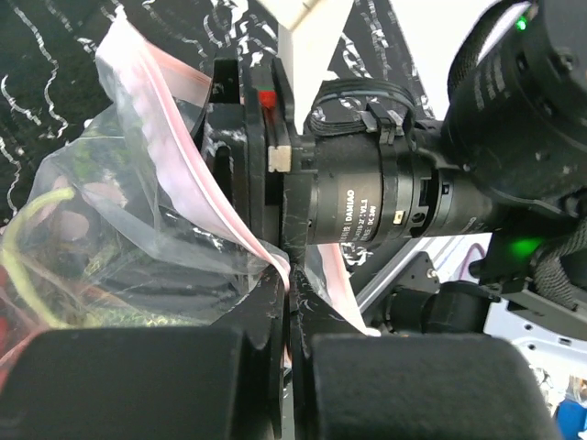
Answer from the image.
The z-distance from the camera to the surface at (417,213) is 0.155 m.
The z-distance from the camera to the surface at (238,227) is 0.119 m.
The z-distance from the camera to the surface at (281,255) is 0.137 m.
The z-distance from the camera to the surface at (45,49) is 0.287 m.
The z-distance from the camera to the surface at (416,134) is 0.155 m.
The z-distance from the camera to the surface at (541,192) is 0.133 m.
